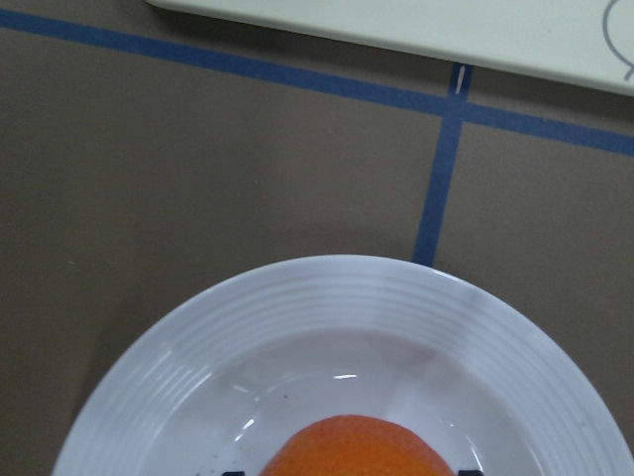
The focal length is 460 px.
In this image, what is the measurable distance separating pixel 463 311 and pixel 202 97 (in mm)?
162

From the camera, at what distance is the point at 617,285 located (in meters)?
0.213

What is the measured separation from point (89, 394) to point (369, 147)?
0.176 metres

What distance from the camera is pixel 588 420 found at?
175mm

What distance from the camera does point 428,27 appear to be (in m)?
0.232

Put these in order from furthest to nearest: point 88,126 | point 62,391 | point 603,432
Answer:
point 88,126, point 62,391, point 603,432

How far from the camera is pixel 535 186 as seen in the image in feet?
0.727

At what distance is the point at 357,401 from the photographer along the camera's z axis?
0.201 metres

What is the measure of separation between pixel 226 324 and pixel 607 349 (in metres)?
0.171

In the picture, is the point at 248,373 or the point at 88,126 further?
the point at 88,126

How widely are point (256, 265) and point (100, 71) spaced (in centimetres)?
13.1

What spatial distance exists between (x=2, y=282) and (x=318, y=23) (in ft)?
0.662

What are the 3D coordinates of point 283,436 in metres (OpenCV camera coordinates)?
(-0.015, 0.085, 0.201)

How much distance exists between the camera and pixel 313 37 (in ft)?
0.771

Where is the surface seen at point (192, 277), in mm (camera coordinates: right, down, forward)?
(-59, 17, 219)

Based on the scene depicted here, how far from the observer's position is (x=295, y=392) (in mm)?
202

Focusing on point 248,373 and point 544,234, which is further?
point 544,234

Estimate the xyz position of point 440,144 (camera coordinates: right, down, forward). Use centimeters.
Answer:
(6.0, -4.7, 22.6)

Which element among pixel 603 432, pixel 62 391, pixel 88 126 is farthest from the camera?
pixel 88 126

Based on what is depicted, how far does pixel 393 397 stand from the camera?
20.0 cm

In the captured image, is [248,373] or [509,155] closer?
[248,373]

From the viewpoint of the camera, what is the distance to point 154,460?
185 millimetres

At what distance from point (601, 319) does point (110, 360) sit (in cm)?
22.8
